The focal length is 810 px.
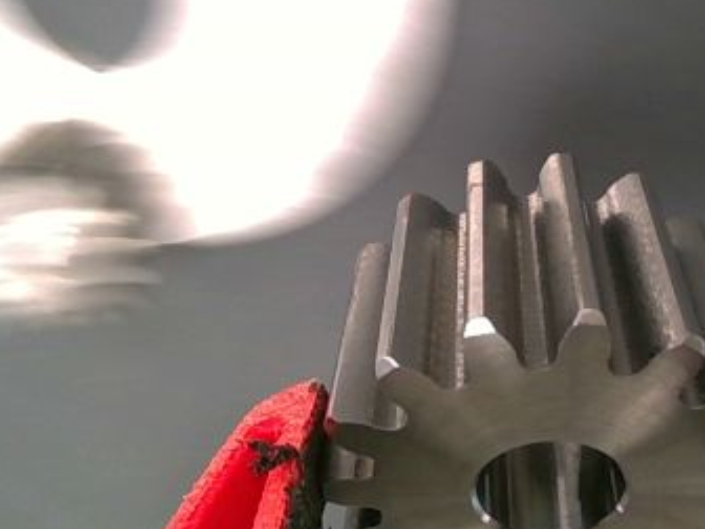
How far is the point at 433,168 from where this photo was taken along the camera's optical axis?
188mm

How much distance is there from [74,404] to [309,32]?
149 millimetres

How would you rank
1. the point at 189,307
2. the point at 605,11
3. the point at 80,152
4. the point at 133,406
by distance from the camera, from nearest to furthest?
the point at 605,11 < the point at 80,152 < the point at 189,307 < the point at 133,406

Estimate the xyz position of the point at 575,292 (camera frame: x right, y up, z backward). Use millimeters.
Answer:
(21, -3, -75)

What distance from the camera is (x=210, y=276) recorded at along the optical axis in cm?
21.7

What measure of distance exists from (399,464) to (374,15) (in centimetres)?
10.7

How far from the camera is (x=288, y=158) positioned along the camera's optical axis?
0.619 ft

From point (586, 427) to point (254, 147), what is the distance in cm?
12.5

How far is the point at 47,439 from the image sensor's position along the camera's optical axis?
0.903 ft

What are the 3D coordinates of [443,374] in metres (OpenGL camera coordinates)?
(0.009, -0.011, -0.080)

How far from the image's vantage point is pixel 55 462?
0.281m

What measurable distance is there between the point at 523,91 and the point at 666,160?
0.038 m

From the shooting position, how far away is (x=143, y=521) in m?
0.291

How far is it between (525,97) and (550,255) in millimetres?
100

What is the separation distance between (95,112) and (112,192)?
20 mm

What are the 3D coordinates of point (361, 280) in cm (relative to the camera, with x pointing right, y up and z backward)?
(0.1, -0.2, -9.9)

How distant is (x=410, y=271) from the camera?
8.9cm

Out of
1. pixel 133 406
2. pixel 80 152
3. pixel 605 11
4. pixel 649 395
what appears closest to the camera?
pixel 649 395

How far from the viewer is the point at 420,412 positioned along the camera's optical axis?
0.266 ft

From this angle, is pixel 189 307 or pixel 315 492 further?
pixel 189 307

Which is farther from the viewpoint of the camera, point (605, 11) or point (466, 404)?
point (605, 11)

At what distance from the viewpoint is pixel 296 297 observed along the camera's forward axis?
216 millimetres

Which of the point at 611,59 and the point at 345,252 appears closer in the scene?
the point at 611,59
